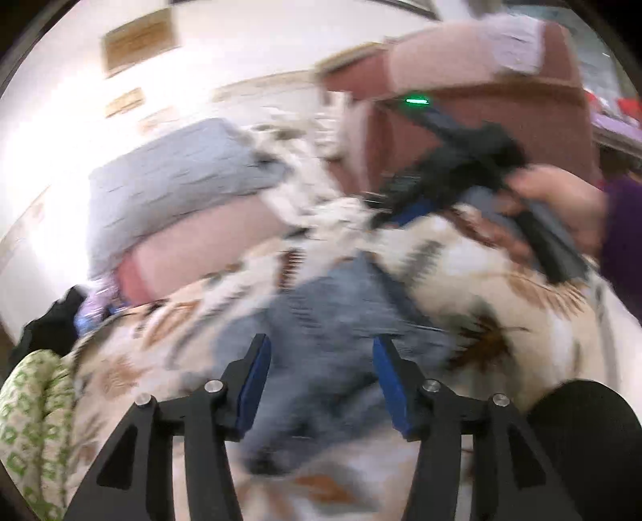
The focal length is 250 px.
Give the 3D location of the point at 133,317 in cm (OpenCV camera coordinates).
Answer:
(-49.8, 11.0, 51.2)

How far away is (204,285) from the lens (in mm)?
580

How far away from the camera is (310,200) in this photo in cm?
67.9

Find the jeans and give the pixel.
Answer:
(341,321)

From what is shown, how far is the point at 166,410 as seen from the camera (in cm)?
6.2

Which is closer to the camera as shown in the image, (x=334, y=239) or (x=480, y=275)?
(x=480, y=275)

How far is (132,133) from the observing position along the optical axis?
58.6 centimetres

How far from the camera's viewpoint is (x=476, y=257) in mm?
365

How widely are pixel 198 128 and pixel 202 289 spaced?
53.2 cm

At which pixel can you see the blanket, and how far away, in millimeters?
[502, 289], 287 millimeters

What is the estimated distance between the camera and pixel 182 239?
59.4cm

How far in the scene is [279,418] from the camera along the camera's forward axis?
0.607 feet

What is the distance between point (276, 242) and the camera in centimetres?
67.3

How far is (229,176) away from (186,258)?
251mm

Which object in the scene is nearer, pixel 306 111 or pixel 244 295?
pixel 244 295

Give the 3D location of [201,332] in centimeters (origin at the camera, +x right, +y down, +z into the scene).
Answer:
(-22.4, 10.5, 41.9)

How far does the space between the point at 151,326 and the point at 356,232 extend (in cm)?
55.7

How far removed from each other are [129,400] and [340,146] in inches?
37.36

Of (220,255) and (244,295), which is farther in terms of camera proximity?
(220,255)
